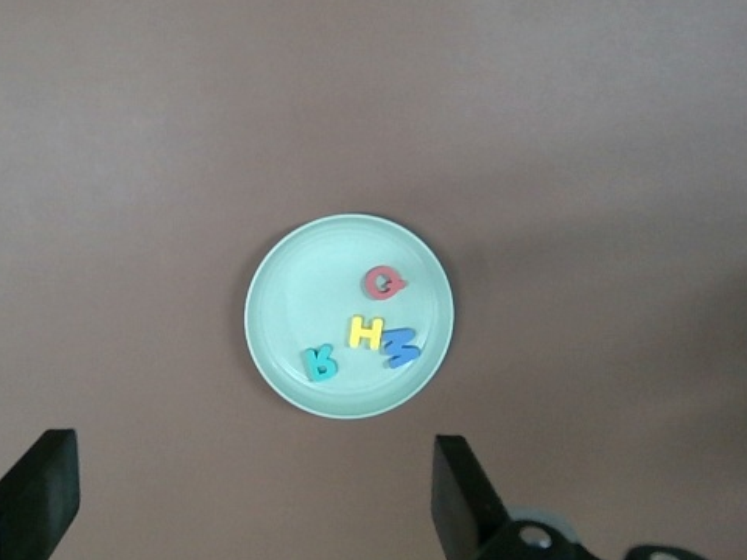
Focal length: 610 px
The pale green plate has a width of 0.20 m.
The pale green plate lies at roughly 0.59 m from the camera.
